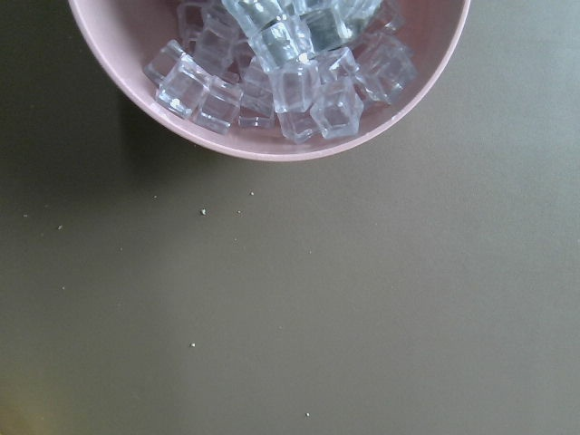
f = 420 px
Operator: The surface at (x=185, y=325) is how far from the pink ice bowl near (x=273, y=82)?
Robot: Approx. 7.5 in
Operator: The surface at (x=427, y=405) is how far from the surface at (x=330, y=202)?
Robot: Approx. 7.4 in
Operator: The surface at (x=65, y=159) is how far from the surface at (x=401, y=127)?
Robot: Approx. 9.6 in
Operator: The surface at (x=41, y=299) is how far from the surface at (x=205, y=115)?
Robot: Approx. 7.4 in
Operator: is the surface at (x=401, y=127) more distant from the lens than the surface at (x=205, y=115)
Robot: Yes
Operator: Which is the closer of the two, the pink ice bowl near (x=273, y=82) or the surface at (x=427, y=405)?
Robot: The pink ice bowl near (x=273, y=82)
